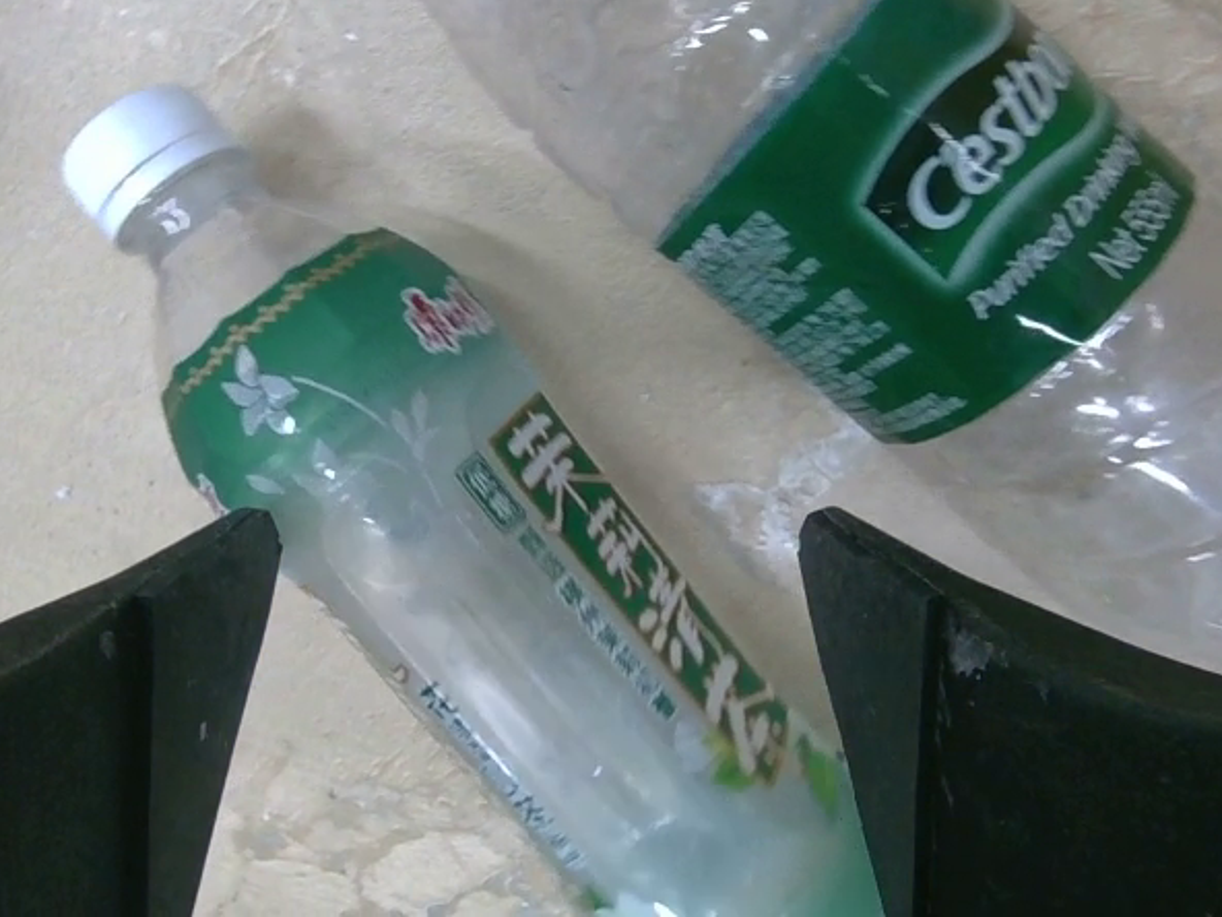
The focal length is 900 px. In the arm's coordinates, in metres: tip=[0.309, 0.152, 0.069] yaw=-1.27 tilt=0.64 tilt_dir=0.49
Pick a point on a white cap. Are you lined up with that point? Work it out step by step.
White cap: at (143, 155)
Going straight down, the gripper lands at: (536, 528)
Error right in the image ≈ -0.070 m
Error up in the image ≈ 0.061 m
Image right, in the arm's axes = (cos(yaw), sin(yaw)) = (cos(-1.27), sin(-1.27)) = (0.296, -0.955)
Image up, in the arm's axes = (-sin(yaw), cos(yaw)) = (0.955, 0.296)
Move = error right × image right + error up × image up = -0.070 × (0.296, -0.955) + 0.061 × (0.955, 0.296) = (0.038, 0.085) m
Goal = tip + move = (0.309, 0.152) + (0.038, 0.085) = (0.347, 0.237) m
Length of the move = √(0.038² + 0.085²) = 0.093 m
Lined up (within 0.02 m)? 0.093 ≥ 0.02, so no
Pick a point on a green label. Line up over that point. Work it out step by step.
Green label: at (934, 195)
Going straight down, the gripper lands at: (536, 528)
Error right in the image ≈ 0.058 m
Error up in the image ≈ 0.054 m
Image right, in the arm's axes = (cos(yaw), sin(yaw)) = (cos(-1.27), sin(-1.27)) = (0.296, -0.955)
Image up, in the arm's axes = (-sin(yaw), cos(yaw)) = (0.955, 0.296)
Move = error right × image right + error up × image up = 0.058 × (0.296, -0.955) + 0.054 × (0.955, 0.296) = (0.069, -0.039) m
Goal = tip + move = (0.309, 0.152) + (0.069, -0.039) = (0.378, 0.113) m
Length of the move = √(0.069² + (-0.039)²) = 0.079 m
Lined up to begin with (within 0.02 m)? 0.079 ≥ 0.02, so no
